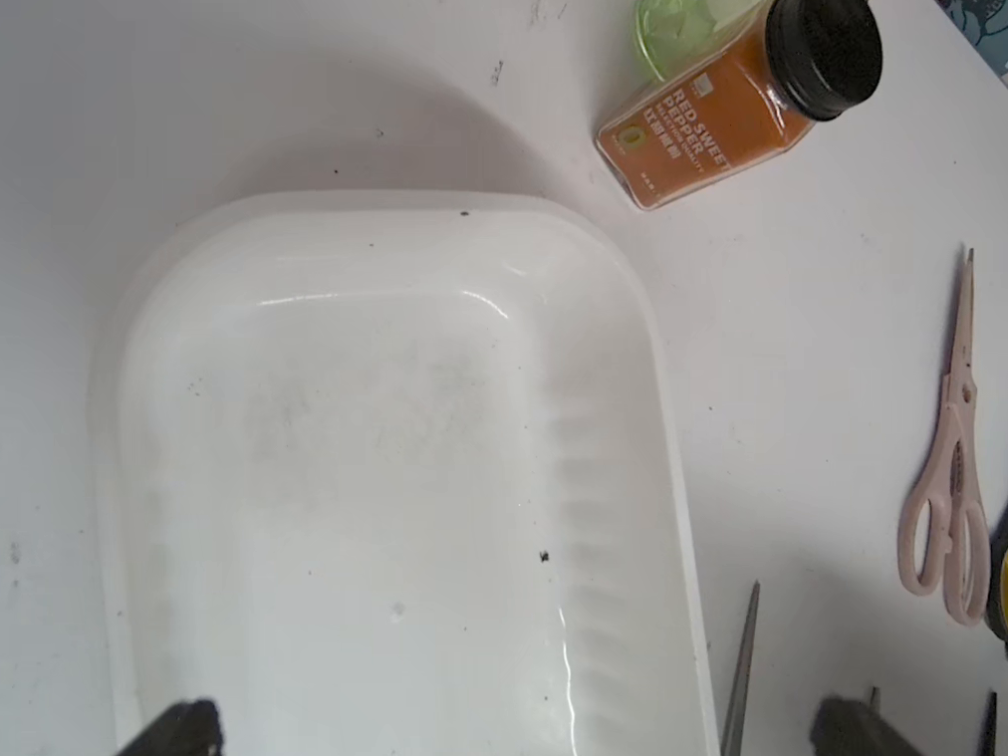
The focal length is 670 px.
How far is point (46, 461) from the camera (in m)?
0.196
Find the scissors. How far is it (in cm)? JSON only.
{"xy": [945, 488], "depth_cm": 38.7}
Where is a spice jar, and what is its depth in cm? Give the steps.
Pixel: (800, 65)
Opposite edges: (715, 48), (780, 152)
Size in pixels = √((780 − 715)² + (152 − 48)²) = 123 px
Real size ≈ 4.2 cm
Distance from the camera = focal length × real size / size in pixels = 670 × 4.2 / 123 = 22.9 cm
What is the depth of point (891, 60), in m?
0.417
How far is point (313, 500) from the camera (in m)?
0.230
